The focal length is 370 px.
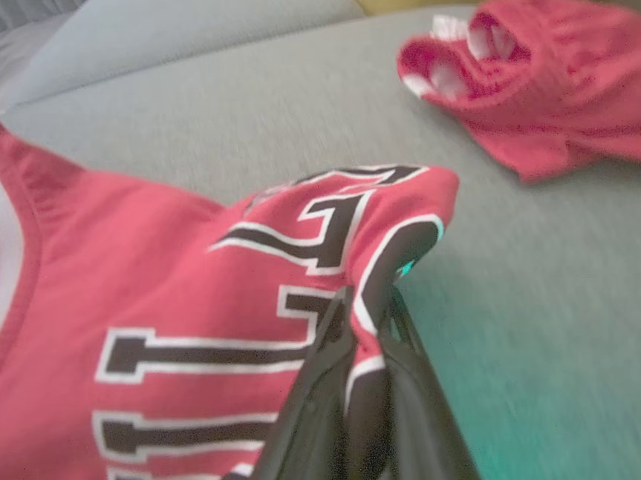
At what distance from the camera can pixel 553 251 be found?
0.452ft

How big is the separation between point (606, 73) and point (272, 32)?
0.483 m

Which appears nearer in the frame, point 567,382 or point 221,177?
point 567,382

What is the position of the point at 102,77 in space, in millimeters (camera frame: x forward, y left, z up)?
(537, 291, 218)

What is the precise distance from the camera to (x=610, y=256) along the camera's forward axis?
13.2cm

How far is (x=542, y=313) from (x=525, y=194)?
62 mm

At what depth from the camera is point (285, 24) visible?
540 millimetres

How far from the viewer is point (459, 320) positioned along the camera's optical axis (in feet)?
0.413

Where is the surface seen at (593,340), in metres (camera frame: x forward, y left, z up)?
(0.112, -0.093, -0.034)

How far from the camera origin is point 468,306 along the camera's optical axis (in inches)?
5.06

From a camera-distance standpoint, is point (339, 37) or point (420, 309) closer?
point (420, 309)

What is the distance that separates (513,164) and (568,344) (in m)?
0.084

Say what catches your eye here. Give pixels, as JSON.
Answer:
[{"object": "fabric", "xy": [132, 282]}]

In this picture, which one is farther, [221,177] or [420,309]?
[221,177]

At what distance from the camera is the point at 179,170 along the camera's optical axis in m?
0.209

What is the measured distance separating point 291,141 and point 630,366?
18.6 cm

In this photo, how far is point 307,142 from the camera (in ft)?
0.687

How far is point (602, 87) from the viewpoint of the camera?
0.146 meters
